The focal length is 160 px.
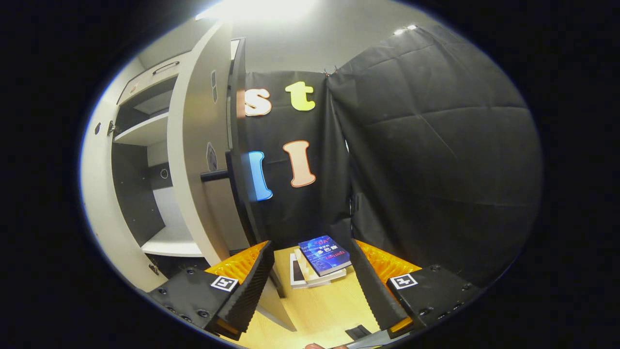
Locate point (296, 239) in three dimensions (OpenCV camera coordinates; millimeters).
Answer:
(-101, 476, 976)

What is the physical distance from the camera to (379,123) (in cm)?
67.8

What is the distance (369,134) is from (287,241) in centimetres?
90.0

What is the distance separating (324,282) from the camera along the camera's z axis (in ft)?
1.654

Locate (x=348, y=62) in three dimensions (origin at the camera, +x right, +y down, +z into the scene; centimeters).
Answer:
(25.6, -89.2, 75.4)

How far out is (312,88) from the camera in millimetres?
980

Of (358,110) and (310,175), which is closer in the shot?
(358,110)

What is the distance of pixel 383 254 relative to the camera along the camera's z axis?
10.3cm

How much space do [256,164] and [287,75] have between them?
791mm

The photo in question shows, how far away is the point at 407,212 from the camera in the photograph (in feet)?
2.106

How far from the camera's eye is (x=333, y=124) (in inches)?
39.87

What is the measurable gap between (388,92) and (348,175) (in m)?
0.645

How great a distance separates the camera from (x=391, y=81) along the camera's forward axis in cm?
52.1

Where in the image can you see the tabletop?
[319, 310]

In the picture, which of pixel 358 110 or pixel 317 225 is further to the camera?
pixel 317 225

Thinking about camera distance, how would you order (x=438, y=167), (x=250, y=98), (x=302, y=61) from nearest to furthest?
(x=438, y=167) → (x=250, y=98) → (x=302, y=61)

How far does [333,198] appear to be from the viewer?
40.98 inches

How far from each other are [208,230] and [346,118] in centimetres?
100.8
